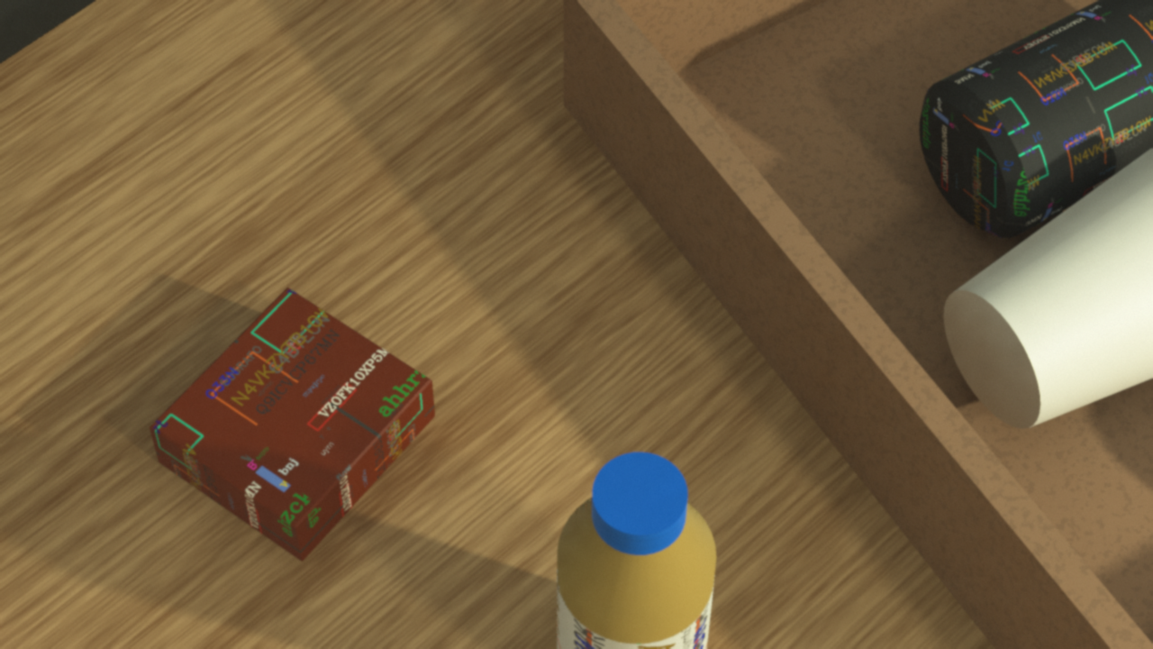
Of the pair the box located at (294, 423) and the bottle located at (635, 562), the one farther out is the box.
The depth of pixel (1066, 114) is 92.7 cm.
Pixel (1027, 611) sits 83.6 cm from the camera.
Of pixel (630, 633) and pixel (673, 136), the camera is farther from pixel (673, 136).
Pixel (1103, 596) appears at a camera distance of 80.2 cm.
